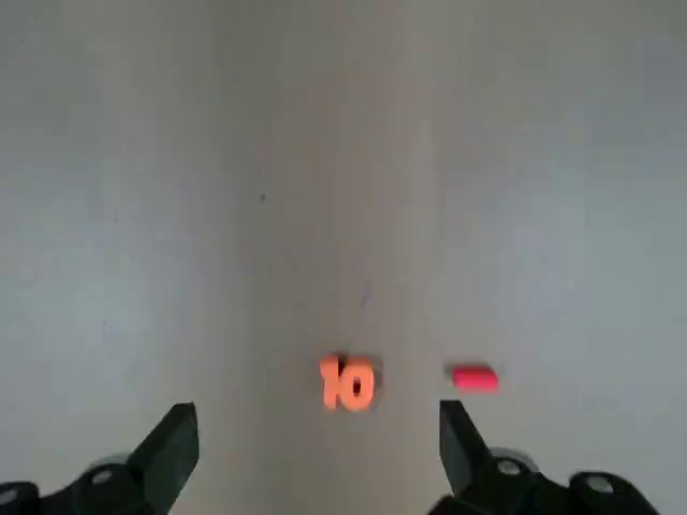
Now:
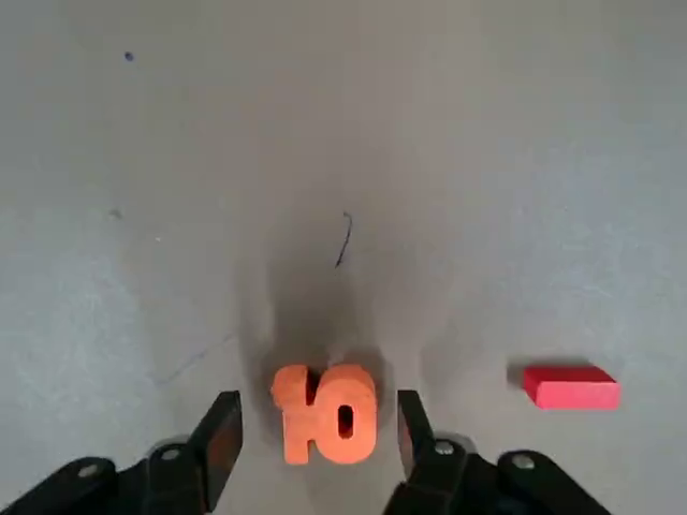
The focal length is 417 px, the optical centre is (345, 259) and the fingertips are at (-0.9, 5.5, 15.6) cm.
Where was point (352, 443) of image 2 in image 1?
[359, 398]
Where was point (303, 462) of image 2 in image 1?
[333, 405]
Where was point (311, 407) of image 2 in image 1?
[340, 379]
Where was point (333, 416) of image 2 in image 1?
[351, 384]
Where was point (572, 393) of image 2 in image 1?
[476, 382]
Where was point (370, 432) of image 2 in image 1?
[369, 394]
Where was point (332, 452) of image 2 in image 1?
[348, 401]
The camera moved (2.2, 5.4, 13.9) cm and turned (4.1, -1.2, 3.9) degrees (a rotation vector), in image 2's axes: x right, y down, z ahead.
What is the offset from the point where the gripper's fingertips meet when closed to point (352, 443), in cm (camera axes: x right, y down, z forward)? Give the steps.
Match in image 1: (359, 398)
Lens distortion: small
With the camera's turn undone = (359, 398) rotated by (-4.1, 1.2, -3.9) degrees = (379, 431)
Shift in x = 379 - 352 = 27 px
Pixels from centre = 379 - 345 = 34 px
Depth = (focal length · move right - pixels from centre · move ahead) / shift = (417 · 2.2 - 34 · 13.9) / 27 = (917.4 - 472.6) / 27 = 444.8 / 27 = 16.5 cm
Right of the camera = (x - centre x) · depth / focal length = (352 - 345) · 16.5 / 417 = 0.3 cm
Down from the camera = (y - centre y) · depth / focal length = (443 - 259) · 16.5 / 417 = 7.3 cm
Offset = (right, down, depth) - fingertips = (0.3, 7.3, 16.5) - (-0.9, 5.5, 15.6) = (1.2, 1.8, 0.9) cm
Would the fingertips close on that exact spot? no
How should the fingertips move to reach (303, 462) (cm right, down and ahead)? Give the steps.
Match in image 1: (333, 405)
Lens distortion: small
With the camera's turn undone = (333, 405) rotated by (-4.1, 1.2, -3.9) degrees = (353, 440)
Shift in x = 353 - 303 = 50 px
Pixels from centre = 353 - 345 = 8 px
Depth = (focal length · move right - pixels from centre · move ahead) / shift = (417 · 2.2 - 8 · 13.9) / 50 = (917.4 - 111.2) / 50 = 806.2 / 50 = 16.1 cm
Right of the camera = (x - centre x) · depth / focal length = (303 - 345) · 16.1 / 417 = -1.6 cm
Down from the camera = (y - centre y) · depth / focal length = (462 - 259) · 16.1 / 417 = 7.8 cm
Offset = (right, down, depth) - fingertips = (-1.6, 7.8, 16.1) - (-0.9, 5.5, 15.6) = (-0.7, 2.3, 0.5) cm
Would the fingertips close on that exact spot? no
